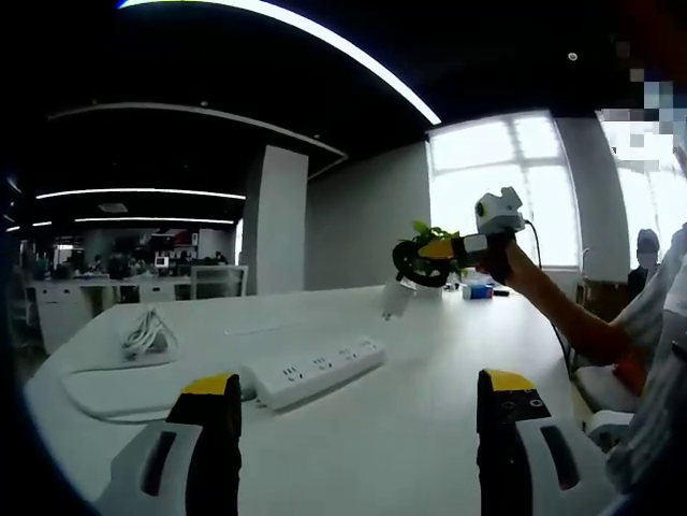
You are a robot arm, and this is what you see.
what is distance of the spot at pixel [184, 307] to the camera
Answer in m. 0.631 m
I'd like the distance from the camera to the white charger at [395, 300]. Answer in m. 0.327 m
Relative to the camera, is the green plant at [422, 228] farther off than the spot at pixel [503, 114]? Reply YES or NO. NO
